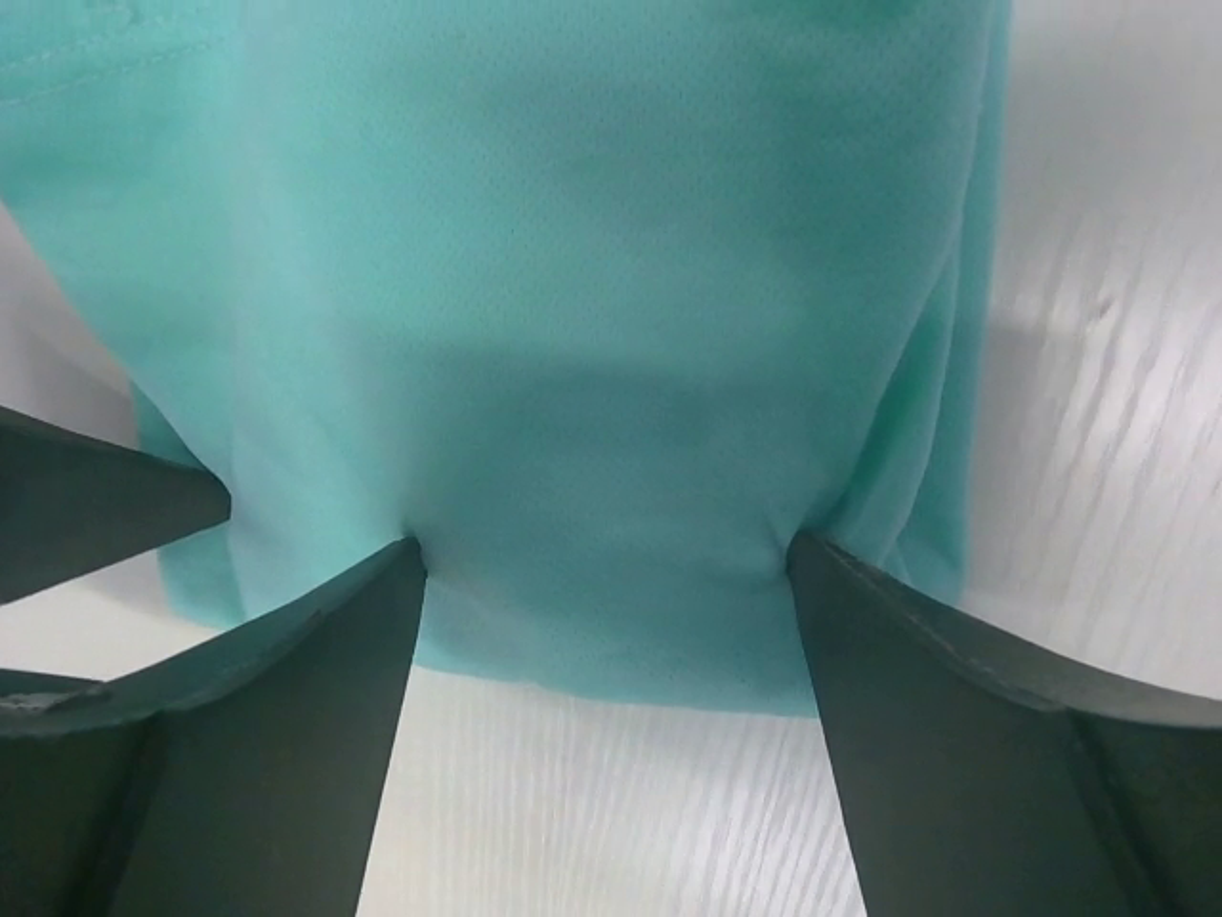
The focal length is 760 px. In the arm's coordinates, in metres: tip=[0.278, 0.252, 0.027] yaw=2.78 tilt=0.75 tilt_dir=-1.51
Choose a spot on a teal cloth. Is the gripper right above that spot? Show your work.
Teal cloth: at (592, 295)
Where the gripper would land: (628, 525)
Gap right in the picture: about -0.006 m
Gap up in the picture: about 0.049 m
Picture right, in the arm's axes = (cos(yaw), sin(yaw)) = (cos(2.78), sin(2.78)) = (-0.935, 0.354)
Picture up, in the arm's axes = (-sin(yaw), cos(yaw)) = (-0.354, -0.935)
Move = gap right * picture right + gap up * picture up = -0.006 * (-0.935, 0.354) + 0.049 * (-0.354, -0.935) = (-0.012, -0.048) m
Goal = tip + move = (0.278, 0.252) + (-0.012, -0.048) = (0.266, 0.204) m
Distance to move = sqrt((-0.012)^2 + (-0.048)^2) = 0.049 m
Lined up (within 0.02 m)? 0.049 >= 0.02, so no
